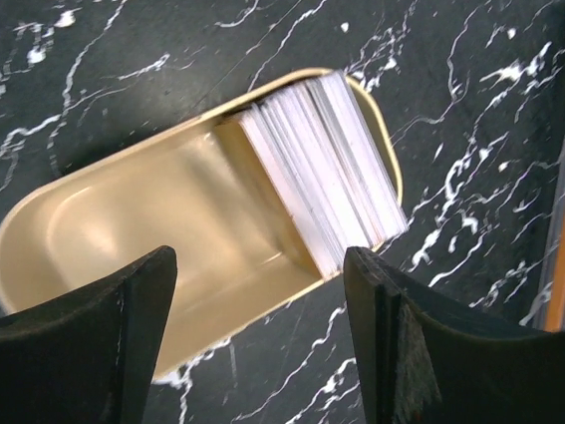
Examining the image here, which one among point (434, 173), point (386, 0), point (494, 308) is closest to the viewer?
point (386, 0)

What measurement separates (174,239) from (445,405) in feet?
0.566

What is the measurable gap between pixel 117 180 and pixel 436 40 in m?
0.210

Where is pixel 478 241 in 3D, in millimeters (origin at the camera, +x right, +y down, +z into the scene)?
(145, 22, 290)

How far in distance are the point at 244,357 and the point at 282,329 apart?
0.096 feet

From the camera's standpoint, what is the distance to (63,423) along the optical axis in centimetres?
7.0

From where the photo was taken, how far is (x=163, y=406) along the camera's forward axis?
0.775ft

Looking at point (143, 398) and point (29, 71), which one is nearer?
point (143, 398)

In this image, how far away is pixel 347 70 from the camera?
23.2 centimetres

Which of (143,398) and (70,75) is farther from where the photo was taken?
(70,75)

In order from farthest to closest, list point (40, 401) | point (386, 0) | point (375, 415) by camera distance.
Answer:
point (386, 0) → point (375, 415) → point (40, 401)

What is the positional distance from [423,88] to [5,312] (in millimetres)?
273

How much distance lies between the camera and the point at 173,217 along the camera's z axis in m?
0.212

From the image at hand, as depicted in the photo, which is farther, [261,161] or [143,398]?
[261,161]

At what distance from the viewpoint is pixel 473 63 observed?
0.849 ft

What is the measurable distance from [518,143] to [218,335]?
250mm

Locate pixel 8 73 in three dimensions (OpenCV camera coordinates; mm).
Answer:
(-128, -65, 180)

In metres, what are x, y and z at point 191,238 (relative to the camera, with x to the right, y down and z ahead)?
(-0.050, 0.015, 0.217)

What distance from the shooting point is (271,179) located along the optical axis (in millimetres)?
171

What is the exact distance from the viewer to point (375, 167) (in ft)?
0.595

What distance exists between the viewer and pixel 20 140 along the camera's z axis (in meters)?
0.186

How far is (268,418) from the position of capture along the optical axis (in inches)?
10.30

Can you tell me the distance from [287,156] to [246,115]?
0.080ft
